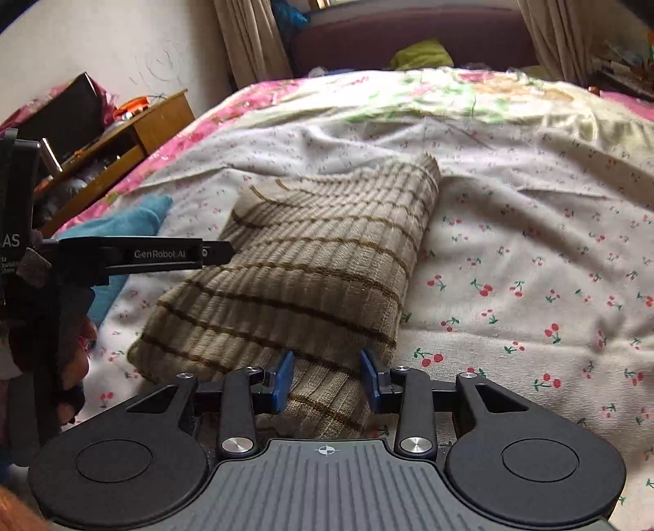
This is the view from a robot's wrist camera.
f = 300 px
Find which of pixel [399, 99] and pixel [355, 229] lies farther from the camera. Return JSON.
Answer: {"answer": "pixel [399, 99]"}
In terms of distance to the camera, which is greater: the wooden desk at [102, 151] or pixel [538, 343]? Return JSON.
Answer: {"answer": "wooden desk at [102, 151]"}
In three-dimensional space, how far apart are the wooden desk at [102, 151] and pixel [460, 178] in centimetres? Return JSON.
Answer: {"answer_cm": 144.6}
